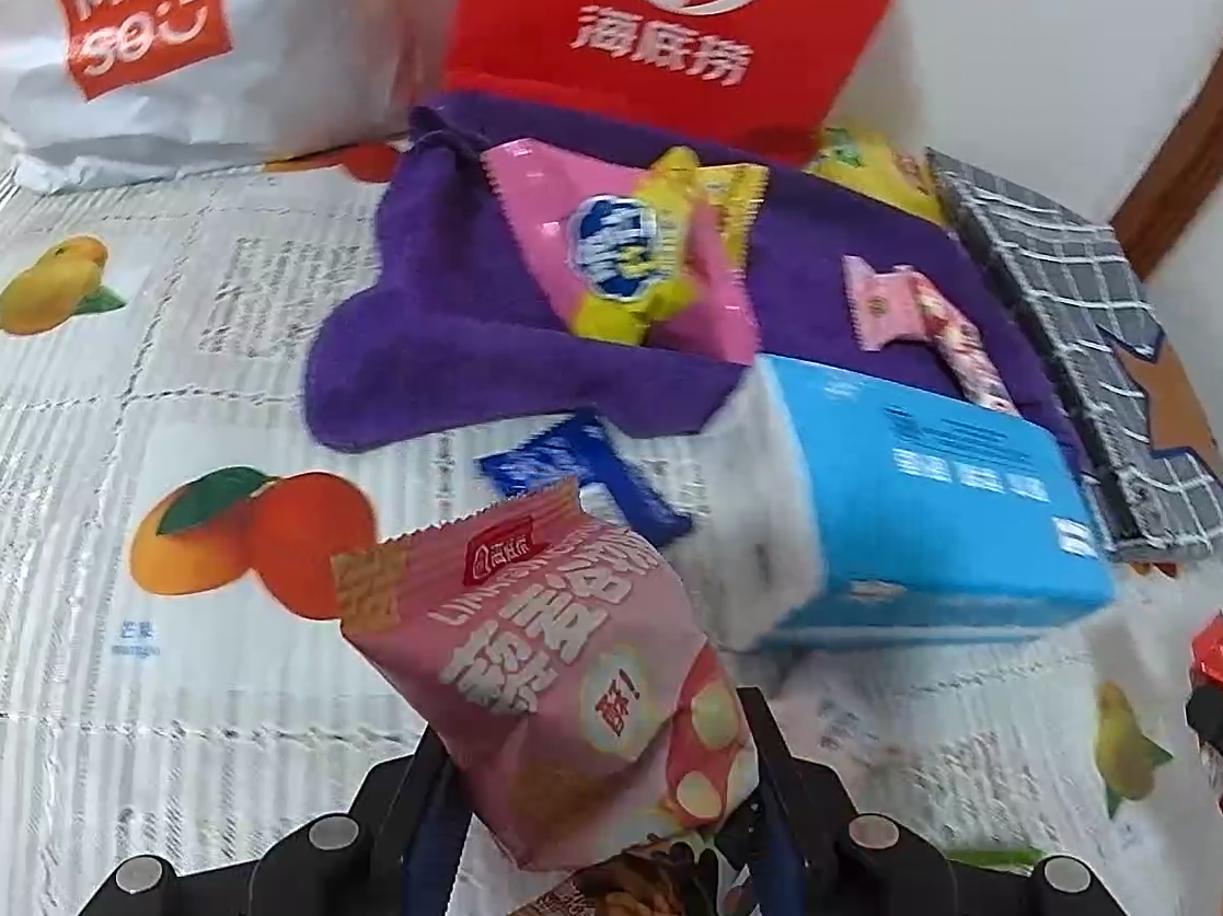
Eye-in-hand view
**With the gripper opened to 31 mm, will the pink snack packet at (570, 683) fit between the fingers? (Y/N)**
N

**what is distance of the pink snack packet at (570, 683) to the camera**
3 in

